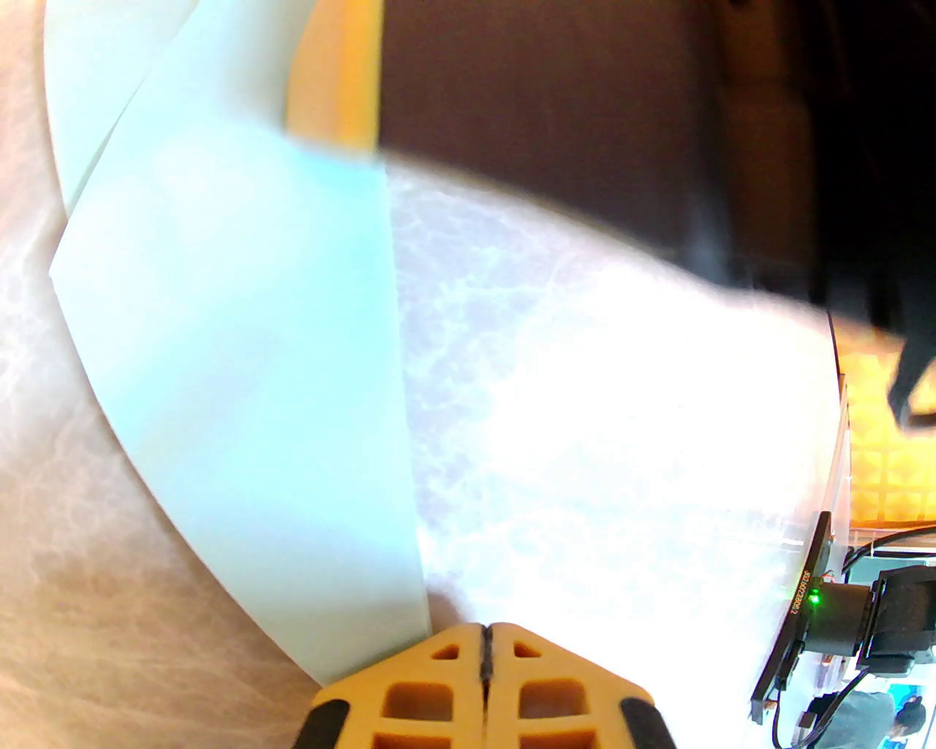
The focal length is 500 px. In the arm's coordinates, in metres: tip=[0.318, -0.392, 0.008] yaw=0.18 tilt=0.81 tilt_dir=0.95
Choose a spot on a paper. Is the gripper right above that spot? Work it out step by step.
Paper: at (222, 269)
Going straight down, the gripper lands at: (443, 618)
Error right in the picture ≈ -0.044 m
Error up in the picture ≈ 0.063 m
Picture right, in the arm's axes = (cos(yaw), sin(yaw)) = (cos(0.18), sin(0.18)) = (0.984, 0.179)
Picture up, in the arm's axes = (-sin(yaw), cos(yaw)) = (-0.179, 0.984)
Move = error right * picture right + error up * picture up = -0.044 * (0.984, 0.179) + 0.063 * (-0.179, 0.984) = (-0.055, 0.054) m
New position = tip + move = (0.318, -0.392) + (-0.055, 0.054) = (0.263, -0.338) m
Length of the move = sqrt((-0.055)^2 + 0.054^2) = 0.077 m
Lined up (within 0.02 m)? 0.077 >= 0.02, so no
